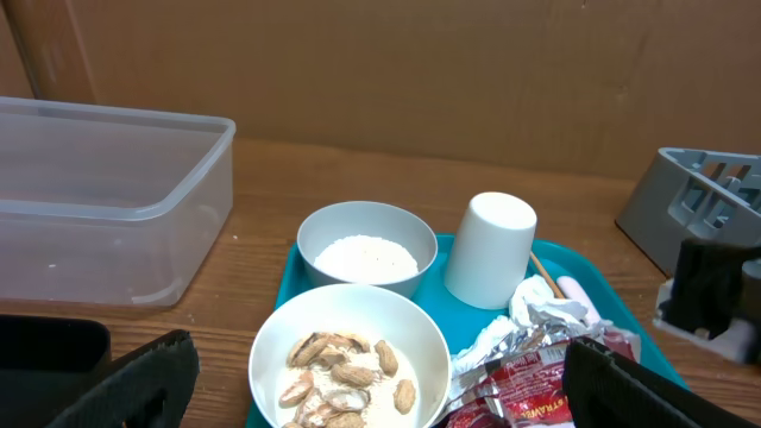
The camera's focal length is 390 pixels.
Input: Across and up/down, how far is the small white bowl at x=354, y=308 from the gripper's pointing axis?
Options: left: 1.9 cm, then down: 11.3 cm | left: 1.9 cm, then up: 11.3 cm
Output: left: 1.9 cm, then down: 11.3 cm
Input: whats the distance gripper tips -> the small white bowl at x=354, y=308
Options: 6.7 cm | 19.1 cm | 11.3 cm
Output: 19.1 cm
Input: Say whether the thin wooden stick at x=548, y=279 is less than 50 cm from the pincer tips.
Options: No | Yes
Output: Yes
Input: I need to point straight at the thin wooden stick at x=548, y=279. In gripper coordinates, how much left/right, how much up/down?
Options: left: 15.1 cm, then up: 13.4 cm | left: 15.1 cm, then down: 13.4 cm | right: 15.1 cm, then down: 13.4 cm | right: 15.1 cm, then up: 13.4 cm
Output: right: 15.1 cm, then down: 13.4 cm
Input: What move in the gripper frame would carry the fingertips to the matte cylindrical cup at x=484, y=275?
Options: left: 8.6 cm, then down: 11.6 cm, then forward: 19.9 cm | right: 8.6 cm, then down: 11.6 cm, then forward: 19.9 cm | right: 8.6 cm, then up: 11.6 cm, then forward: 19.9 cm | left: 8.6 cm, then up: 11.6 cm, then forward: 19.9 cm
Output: right: 8.6 cm, then down: 11.6 cm, then forward: 19.9 cm
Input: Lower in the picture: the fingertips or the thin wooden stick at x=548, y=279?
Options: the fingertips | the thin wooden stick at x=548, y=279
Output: the fingertips
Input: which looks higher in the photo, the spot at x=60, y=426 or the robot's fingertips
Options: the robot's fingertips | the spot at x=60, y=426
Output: the robot's fingertips
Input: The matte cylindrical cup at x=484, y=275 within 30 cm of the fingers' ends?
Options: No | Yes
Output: Yes
